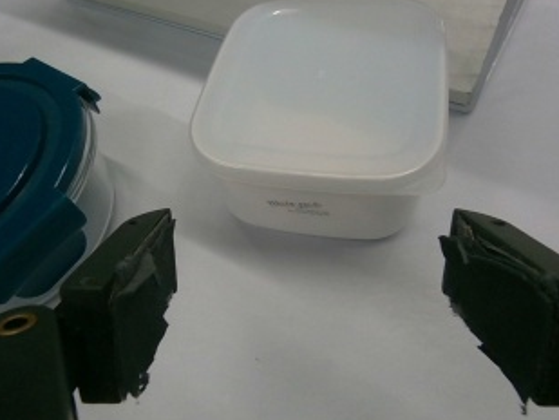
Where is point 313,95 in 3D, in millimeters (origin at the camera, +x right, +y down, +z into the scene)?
(16, -53, 181)

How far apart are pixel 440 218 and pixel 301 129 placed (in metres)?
0.095

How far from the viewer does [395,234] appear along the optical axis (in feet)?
0.689

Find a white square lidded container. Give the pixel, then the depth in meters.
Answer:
[324, 111], 0.175 meters

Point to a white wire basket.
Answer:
(480,40)

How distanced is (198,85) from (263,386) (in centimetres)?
21.4

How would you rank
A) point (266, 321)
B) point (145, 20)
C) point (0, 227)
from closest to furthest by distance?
point (0, 227)
point (266, 321)
point (145, 20)

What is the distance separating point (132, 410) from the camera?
7.10 inches

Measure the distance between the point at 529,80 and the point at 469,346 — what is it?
17.9 centimetres

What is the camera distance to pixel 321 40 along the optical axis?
200 millimetres

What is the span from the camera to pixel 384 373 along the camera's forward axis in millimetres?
175

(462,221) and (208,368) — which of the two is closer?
(462,221)

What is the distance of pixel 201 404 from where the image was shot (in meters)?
0.178

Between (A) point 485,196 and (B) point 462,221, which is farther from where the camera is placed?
(A) point 485,196

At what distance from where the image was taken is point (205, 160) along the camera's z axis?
171 millimetres

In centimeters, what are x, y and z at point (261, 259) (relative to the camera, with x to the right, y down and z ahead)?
(-1.0, 2.7, 21.2)

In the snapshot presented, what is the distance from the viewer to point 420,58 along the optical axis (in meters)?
0.184

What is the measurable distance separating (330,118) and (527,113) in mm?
146

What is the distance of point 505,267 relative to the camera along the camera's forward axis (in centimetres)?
7.5
